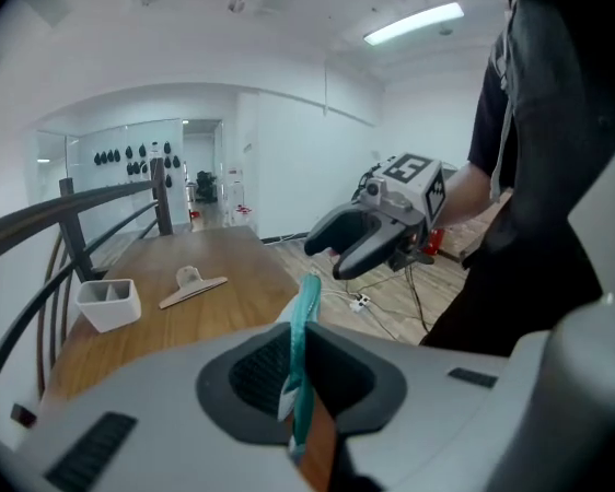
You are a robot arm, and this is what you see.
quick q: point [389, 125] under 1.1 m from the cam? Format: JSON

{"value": false}

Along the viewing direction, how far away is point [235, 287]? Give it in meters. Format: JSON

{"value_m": 0.40}

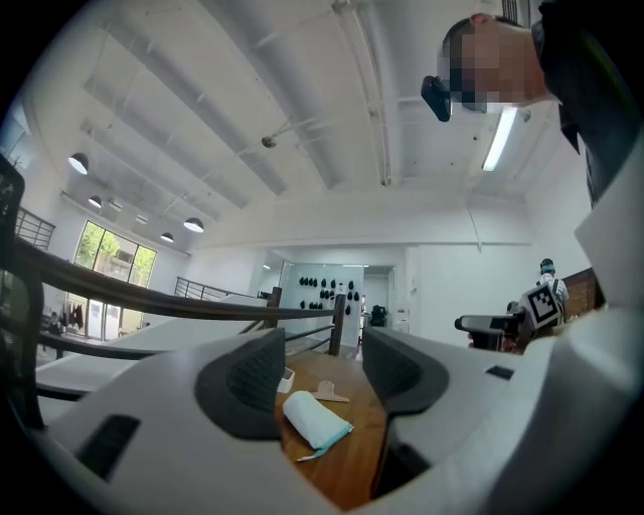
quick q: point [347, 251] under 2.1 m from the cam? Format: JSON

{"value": false}

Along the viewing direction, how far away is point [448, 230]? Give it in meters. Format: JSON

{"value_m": 2.06}

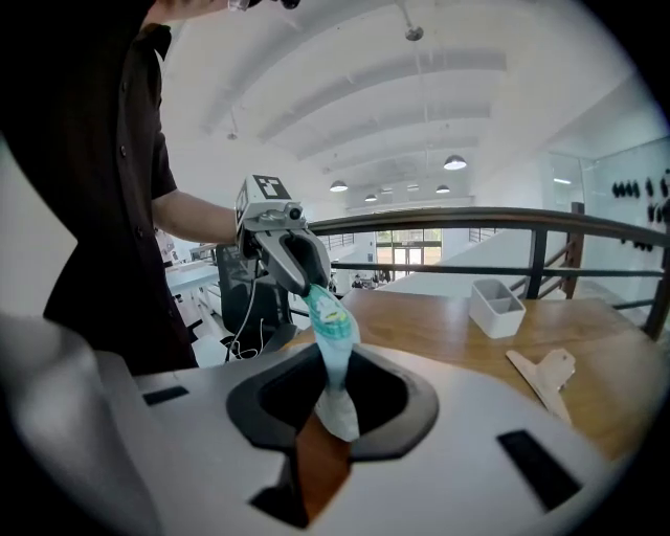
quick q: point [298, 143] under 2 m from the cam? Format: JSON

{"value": false}

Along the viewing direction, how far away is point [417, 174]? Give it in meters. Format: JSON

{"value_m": 5.17}

